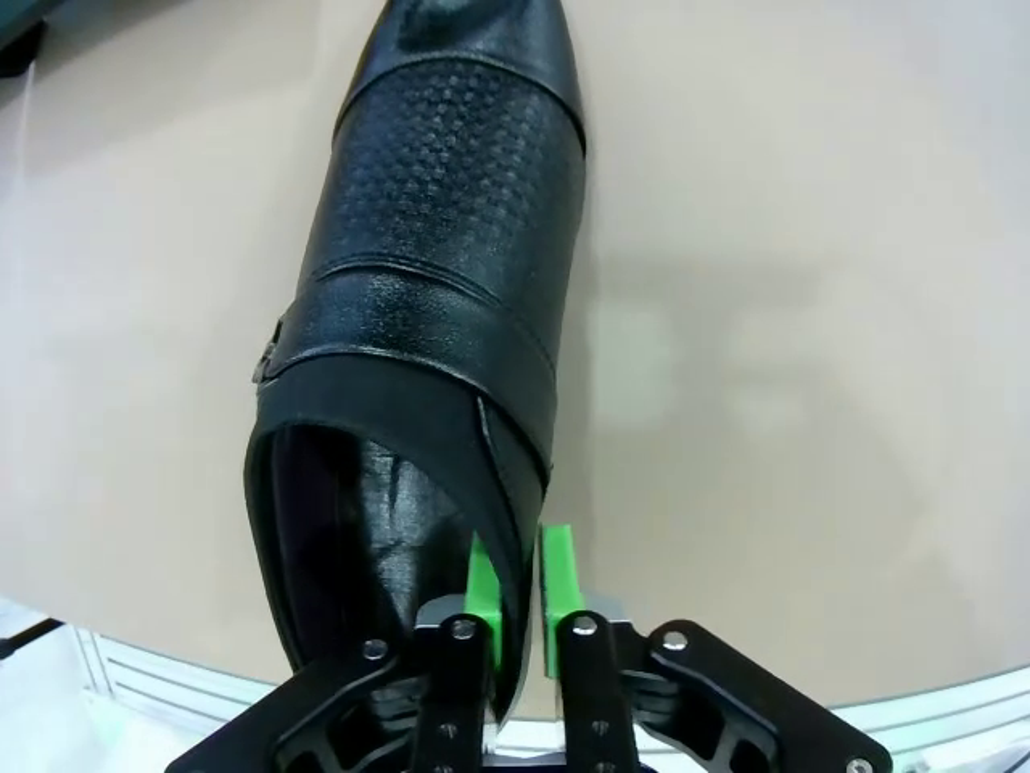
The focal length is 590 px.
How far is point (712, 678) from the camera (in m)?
0.088
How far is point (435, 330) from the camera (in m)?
0.116
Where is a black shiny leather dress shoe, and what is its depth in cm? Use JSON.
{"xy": [403, 438], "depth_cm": 10.5}
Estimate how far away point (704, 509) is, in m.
0.199
